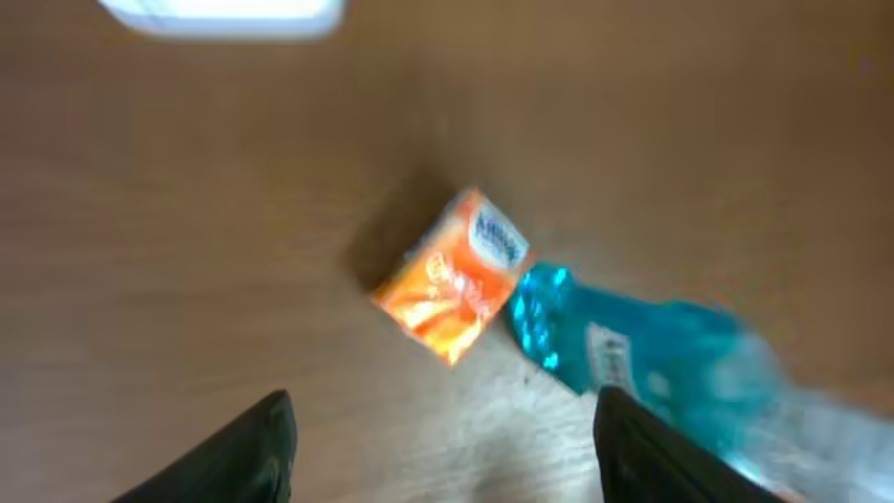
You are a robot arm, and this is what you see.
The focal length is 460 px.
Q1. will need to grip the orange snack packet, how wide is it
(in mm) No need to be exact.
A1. About 53 millimetres.

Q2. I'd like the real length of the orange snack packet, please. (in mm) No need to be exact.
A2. About 76 millimetres.

